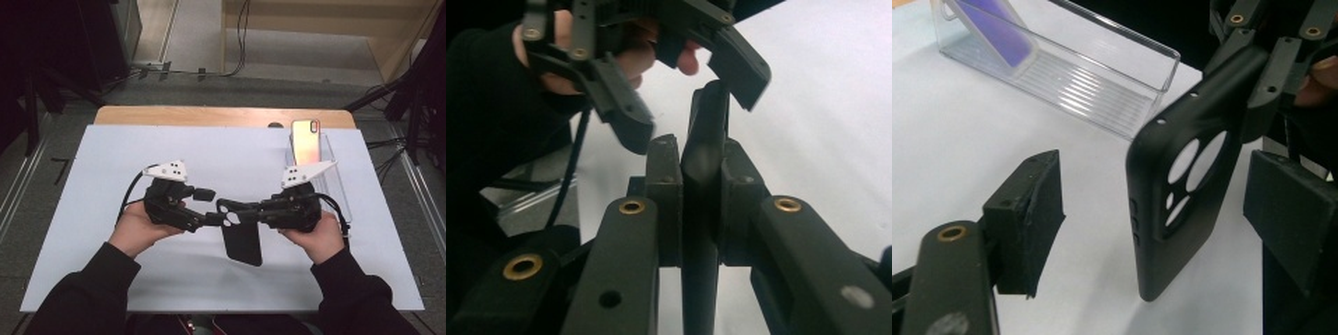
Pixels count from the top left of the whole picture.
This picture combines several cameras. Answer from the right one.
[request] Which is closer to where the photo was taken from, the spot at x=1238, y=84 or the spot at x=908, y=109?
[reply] The spot at x=1238, y=84.
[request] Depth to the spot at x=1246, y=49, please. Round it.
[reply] Approximately 5 inches.
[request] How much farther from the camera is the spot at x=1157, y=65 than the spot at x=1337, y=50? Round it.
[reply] Approximately 9 inches.
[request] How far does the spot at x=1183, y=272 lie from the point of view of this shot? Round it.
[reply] Approximately 10 inches.
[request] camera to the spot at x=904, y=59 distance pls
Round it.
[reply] Approximately 13 inches.
